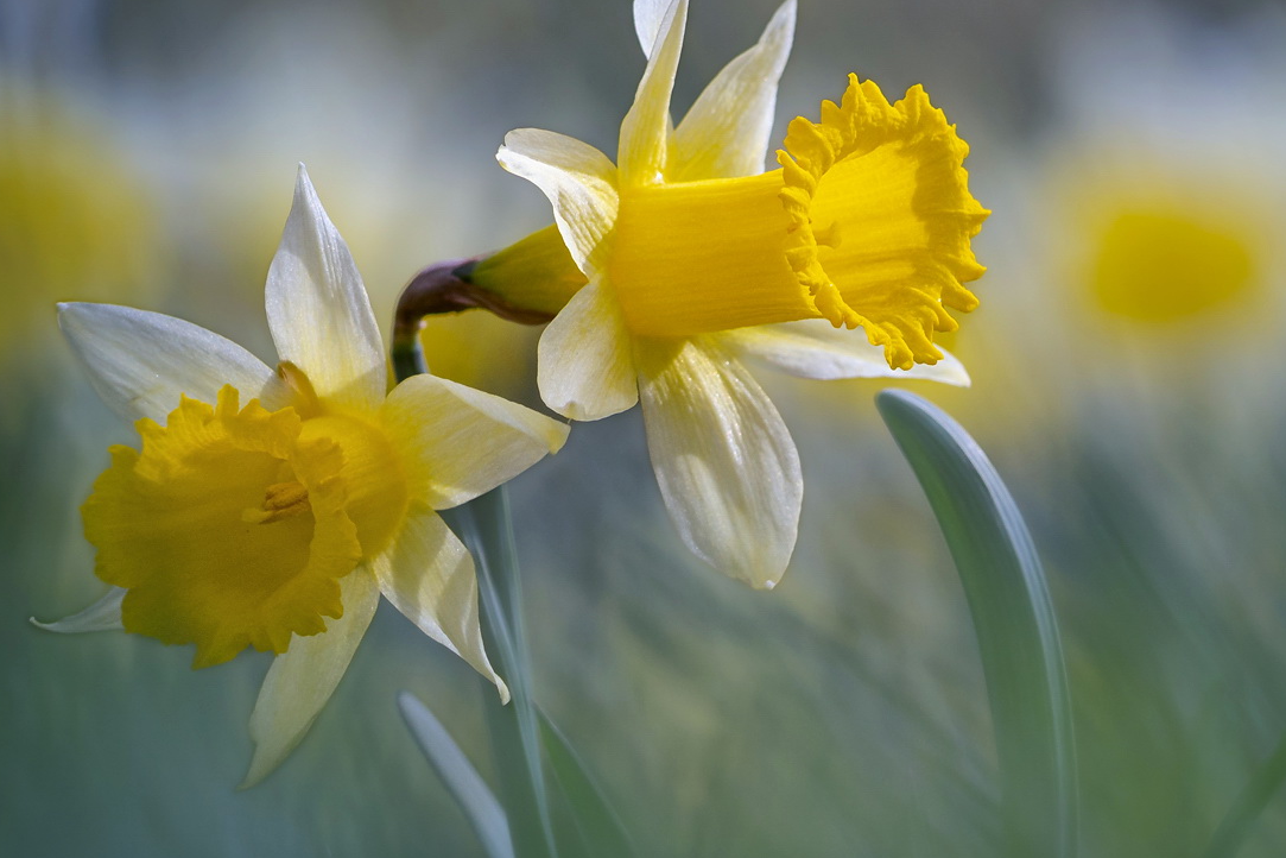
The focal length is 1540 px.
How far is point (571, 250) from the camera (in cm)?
12.1
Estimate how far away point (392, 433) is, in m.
0.12
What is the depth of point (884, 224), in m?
0.15
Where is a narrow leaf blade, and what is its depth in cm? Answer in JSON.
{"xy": [1006, 641], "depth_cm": 12.4}
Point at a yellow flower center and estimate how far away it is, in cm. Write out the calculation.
Location: (811, 235)
Edge pixels: (477, 277), (977, 204)
Size in pixels = sqrt((977 - 477)^2 + (277 - 204)^2) = 505 px
Physical size ≈ 4.5 cm
Depth = focal length * physical size / size in pixels = 1540 * 4.5 / 505 = 13.7 cm
